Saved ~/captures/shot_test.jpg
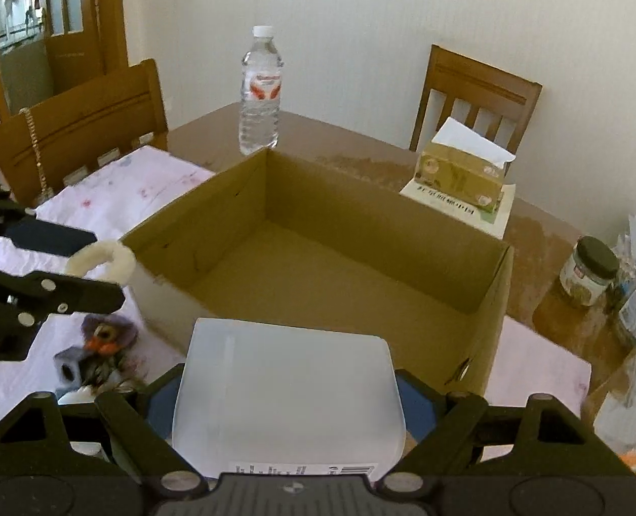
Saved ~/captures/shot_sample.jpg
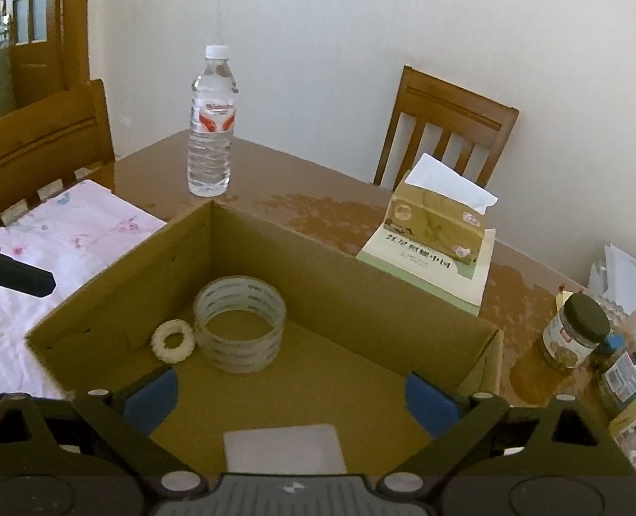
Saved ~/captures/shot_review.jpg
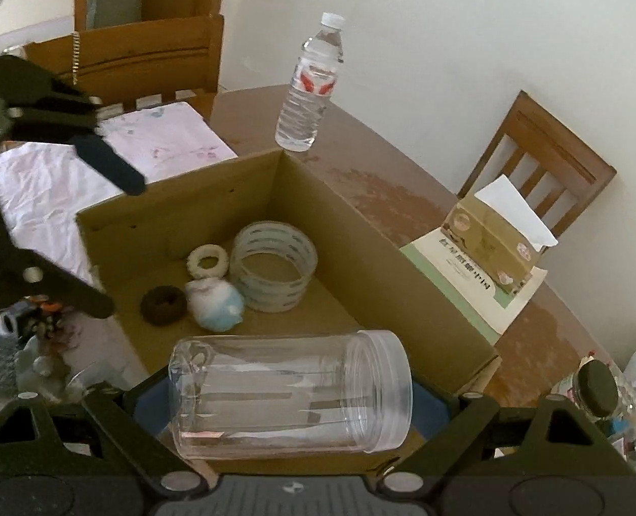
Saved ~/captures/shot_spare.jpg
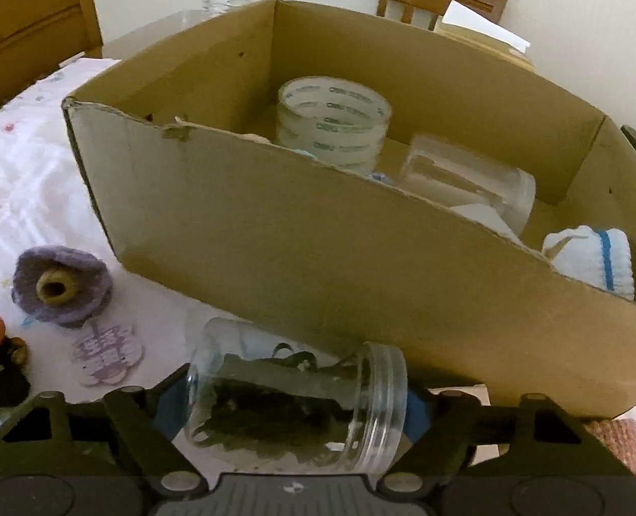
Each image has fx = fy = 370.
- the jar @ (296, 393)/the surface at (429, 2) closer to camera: the jar @ (296, 393)
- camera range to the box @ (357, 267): 12.1 centimeters
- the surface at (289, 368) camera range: 11.3 centimeters
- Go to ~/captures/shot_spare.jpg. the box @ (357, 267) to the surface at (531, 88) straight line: 23.3 centimeters
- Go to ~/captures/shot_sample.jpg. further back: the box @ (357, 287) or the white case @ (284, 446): the box
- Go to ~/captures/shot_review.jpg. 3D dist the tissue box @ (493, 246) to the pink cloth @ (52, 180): 57.3 centimeters
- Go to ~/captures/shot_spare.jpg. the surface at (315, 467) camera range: 10.7 centimeters
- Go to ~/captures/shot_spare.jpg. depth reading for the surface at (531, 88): 23.4 centimeters
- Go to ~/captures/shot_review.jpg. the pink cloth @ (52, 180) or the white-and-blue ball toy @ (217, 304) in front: the white-and-blue ball toy
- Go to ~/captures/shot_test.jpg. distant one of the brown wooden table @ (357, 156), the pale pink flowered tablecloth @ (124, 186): the brown wooden table
